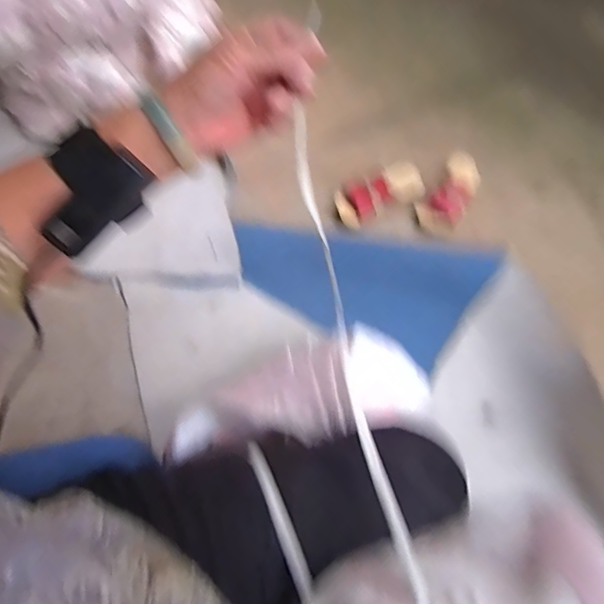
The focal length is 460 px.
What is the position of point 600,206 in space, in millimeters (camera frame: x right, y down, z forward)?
(828, -271, 1294)

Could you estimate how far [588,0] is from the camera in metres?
1.80

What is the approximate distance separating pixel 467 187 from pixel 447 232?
142 mm

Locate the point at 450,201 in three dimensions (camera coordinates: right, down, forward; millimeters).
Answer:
(339, -235, 1057)

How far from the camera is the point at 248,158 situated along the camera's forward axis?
1041 mm

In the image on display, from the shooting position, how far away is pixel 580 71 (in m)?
1.81

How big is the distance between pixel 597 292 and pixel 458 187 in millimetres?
394

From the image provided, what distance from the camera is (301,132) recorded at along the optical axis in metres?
0.32

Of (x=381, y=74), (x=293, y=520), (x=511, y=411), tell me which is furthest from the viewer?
(x=381, y=74)

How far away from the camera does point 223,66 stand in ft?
0.92

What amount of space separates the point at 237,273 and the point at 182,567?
0.64 m

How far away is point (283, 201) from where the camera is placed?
1.10m

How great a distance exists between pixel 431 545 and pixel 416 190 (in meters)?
0.86

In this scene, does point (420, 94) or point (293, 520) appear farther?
point (420, 94)

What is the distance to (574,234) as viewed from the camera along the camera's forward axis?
119.8 centimetres

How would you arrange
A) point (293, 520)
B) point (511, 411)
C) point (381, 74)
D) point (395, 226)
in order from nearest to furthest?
point (293, 520) < point (511, 411) < point (395, 226) < point (381, 74)

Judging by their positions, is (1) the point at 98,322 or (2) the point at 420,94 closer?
(1) the point at 98,322

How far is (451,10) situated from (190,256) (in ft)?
5.45

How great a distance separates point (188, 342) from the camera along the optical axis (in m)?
0.93

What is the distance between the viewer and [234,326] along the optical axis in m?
0.93

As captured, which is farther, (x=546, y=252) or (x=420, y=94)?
(x=420, y=94)

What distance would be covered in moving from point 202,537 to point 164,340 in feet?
1.88

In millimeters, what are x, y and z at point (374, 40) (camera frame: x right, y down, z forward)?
(246, -888, 1481)
